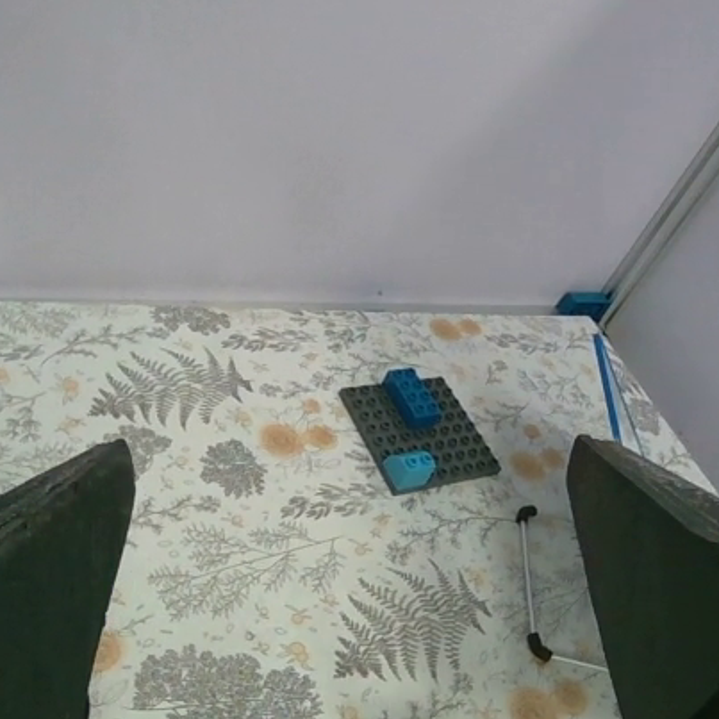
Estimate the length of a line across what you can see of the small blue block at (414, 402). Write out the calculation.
True size ~ 6.9 cm
Endpoints: (395, 370), (429, 426)
Size in the image = sqrt((429 - 395)**2 + (426 - 370)**2) = 66 px
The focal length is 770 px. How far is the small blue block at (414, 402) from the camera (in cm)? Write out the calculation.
Depth = focal length * true size / size in the image = 770 * 6.9 / 66 = 80.5 cm
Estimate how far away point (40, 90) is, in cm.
59.9
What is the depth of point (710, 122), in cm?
90.4
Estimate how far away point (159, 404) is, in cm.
69.2
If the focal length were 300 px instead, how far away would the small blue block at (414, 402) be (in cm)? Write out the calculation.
Depth = focal length * true size / size in the image = 300 * 6.9 / 66 = 31.4 cm
